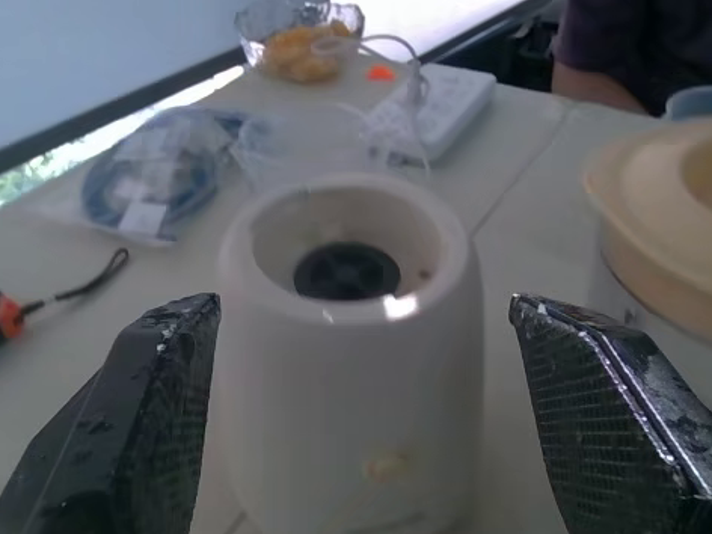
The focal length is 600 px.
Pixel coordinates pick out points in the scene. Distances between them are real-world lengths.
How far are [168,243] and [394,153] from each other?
226 millimetres

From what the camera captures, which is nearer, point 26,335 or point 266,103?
point 26,335

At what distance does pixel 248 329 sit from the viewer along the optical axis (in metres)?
0.230

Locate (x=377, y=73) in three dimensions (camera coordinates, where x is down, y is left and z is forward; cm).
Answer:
(-23.6, -2.5, 72.8)

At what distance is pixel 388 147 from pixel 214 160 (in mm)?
162

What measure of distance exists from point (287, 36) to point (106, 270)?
40.0 centimetres

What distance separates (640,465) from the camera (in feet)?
0.219

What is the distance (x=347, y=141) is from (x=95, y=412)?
1.817ft

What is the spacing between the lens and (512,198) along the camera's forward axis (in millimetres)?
524

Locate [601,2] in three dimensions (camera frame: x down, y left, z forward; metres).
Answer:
(-0.358, -0.329, 0.826)

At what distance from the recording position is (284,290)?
0.748 ft

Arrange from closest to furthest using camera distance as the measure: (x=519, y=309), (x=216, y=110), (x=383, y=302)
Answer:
1. (x=519, y=309)
2. (x=383, y=302)
3. (x=216, y=110)

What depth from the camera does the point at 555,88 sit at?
895 mm

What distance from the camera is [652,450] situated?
6.5 centimetres

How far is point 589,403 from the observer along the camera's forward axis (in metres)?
0.078

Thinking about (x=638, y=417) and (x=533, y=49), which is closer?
(x=638, y=417)

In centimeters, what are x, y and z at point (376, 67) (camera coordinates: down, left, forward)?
(-24.9, -2.4, 74.4)

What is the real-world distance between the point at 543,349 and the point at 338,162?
0.494 m

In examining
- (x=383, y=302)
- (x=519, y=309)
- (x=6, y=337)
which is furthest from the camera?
(x=6, y=337)

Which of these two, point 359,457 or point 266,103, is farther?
point 266,103

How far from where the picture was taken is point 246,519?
0.306 m

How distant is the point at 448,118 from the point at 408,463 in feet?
1.299

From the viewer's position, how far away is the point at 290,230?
272mm
